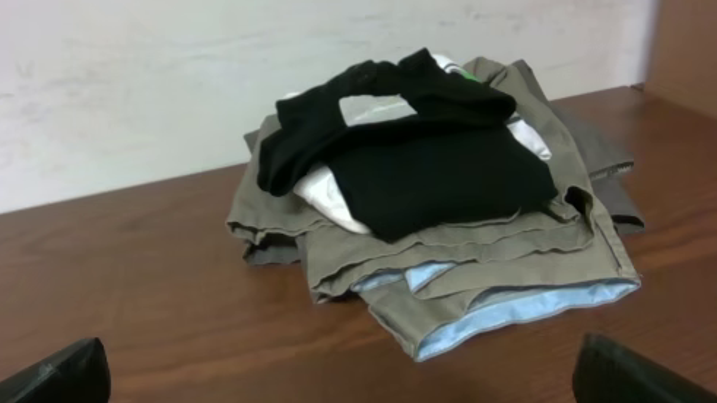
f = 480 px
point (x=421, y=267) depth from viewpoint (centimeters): 32.8
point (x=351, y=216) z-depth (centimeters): 34.3
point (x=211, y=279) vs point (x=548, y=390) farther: point (x=211, y=279)
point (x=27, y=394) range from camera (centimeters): 7.1
